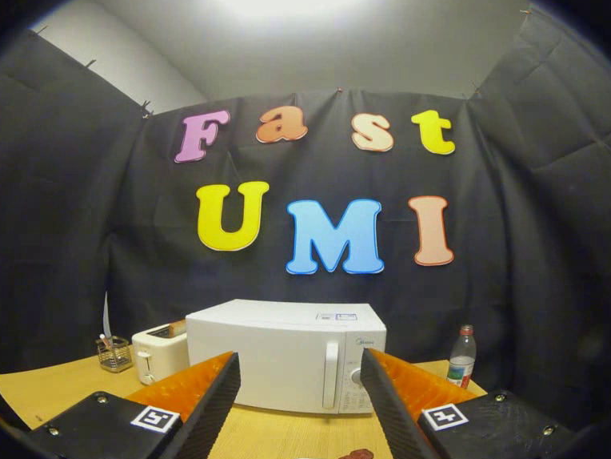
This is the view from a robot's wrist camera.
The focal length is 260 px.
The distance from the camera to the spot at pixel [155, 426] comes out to 48 millimeters.
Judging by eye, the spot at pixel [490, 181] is 877 millimeters from the camera.
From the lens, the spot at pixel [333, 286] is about 879 millimeters away.
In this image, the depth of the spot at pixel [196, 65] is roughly 1902 millimeters.
